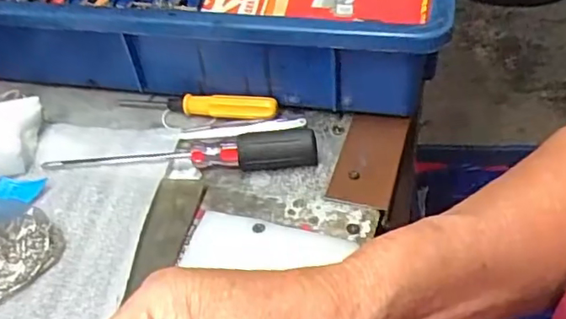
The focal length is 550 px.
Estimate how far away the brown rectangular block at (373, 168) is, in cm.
35.6
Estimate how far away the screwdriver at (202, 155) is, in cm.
35.3
